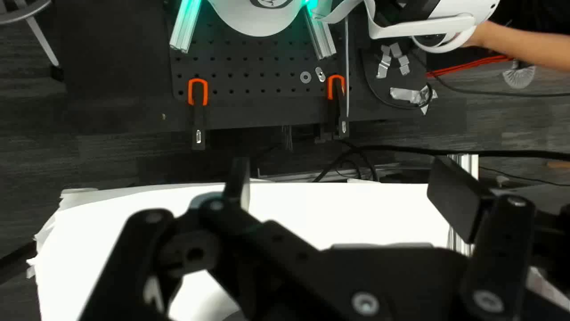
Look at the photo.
> Looking at this photo, what's the depth of point (336, 216)? In metres, please. Tell me briefly.
Its depth is about 0.552 meters.
> Can you tell how far point (72, 116) is from the camera? In metres, please. Tell me briefly.
The camera is 0.470 meters from point (72, 116).
> What is the distance between the camera and point (361, 37)? In metres, please. Tell me briefly.
Roughly 0.565 meters.
> Estimate depth: point (418, 146). In metres, please. Tell me briefly.
Its depth is about 1.516 meters.
> Find the depth of point (65, 46). In metres, please. Tell me briefly.
It's roughly 0.463 meters from the lens.
> Point (476, 218) is how far from the camera? In metres, please. Tell me briefly.
About 0.121 meters from the camera.
